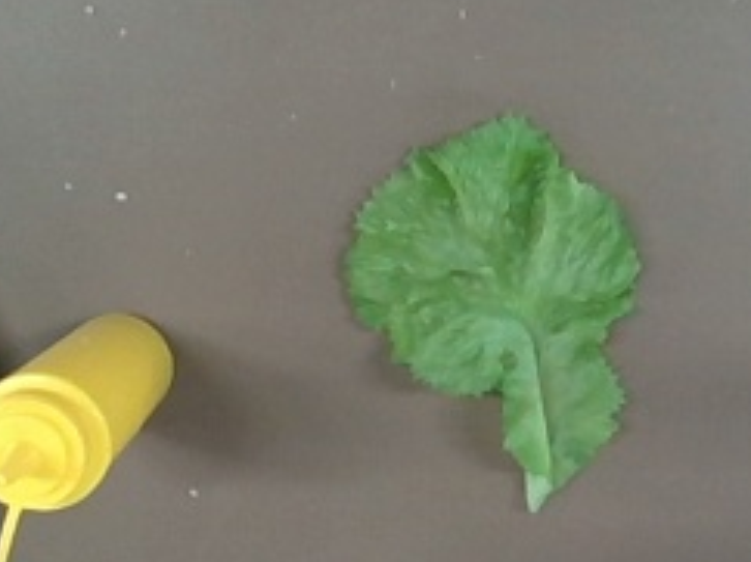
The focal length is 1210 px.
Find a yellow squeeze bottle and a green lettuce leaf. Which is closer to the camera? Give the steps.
Yellow squeeze bottle: pixel (44, 433), depth ≈ 38.5 cm
Green lettuce leaf: pixel (494, 262), depth ≈ 51.7 cm
Depths: 38.5 < 51.7
Closer: yellow squeeze bottle
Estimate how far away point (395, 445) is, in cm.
54.8
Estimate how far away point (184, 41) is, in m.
0.500
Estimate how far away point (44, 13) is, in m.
0.496
